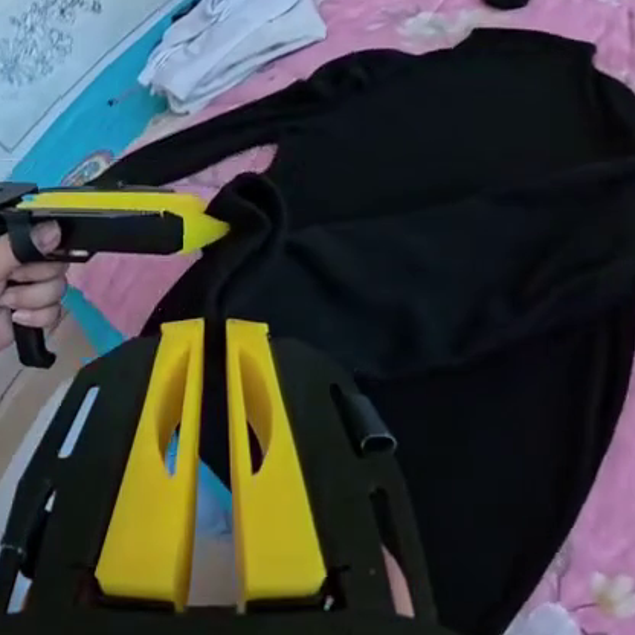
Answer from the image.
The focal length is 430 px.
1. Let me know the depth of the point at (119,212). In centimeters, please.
18.9 centimeters
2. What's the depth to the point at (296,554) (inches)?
2.5 inches
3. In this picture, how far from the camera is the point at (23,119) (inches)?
31.3 inches
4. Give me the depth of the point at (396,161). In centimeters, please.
38.2 centimeters
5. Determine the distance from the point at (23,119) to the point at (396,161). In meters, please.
0.922 meters
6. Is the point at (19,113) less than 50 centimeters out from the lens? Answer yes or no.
no
